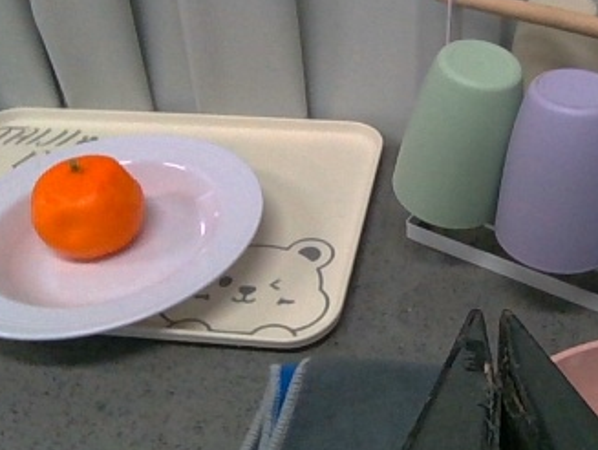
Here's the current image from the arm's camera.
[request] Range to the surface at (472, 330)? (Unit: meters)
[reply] approximately 0.095 meters
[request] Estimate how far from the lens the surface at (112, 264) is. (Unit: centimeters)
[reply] approximately 55.4 centimeters
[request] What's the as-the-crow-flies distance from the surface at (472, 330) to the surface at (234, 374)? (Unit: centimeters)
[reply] approximately 38.0 centimeters
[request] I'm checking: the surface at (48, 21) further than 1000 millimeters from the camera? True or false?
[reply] false
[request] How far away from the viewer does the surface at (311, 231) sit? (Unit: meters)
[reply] approximately 0.564 meters
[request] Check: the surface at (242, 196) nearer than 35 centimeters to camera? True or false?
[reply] false
